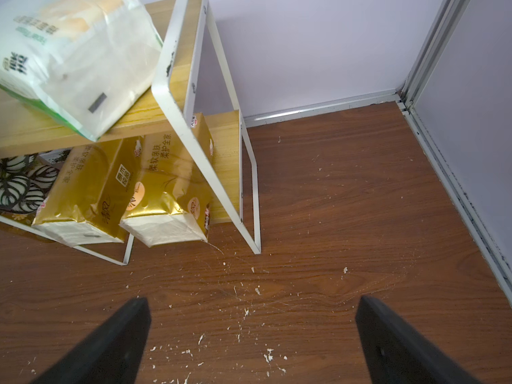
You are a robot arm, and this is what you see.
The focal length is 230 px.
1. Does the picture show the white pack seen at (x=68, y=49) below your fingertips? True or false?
False
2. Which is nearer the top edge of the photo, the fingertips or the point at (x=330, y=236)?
The point at (x=330, y=236)
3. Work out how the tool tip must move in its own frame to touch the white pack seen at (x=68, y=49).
Left by 10.2 centimeters / up by 9.3 centimeters / forward by 8.5 centimeters
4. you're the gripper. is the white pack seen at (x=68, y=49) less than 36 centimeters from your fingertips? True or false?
True
